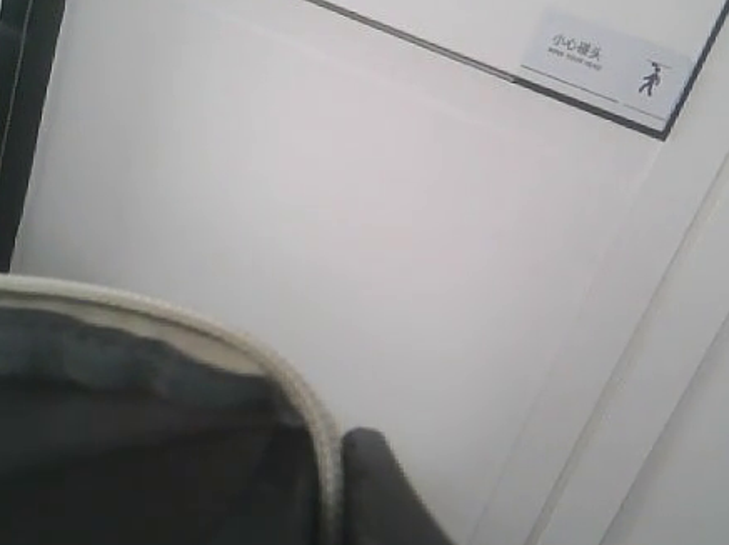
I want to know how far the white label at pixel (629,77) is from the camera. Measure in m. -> Around 0.720 meters
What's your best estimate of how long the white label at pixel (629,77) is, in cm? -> Around 13.5 centimeters
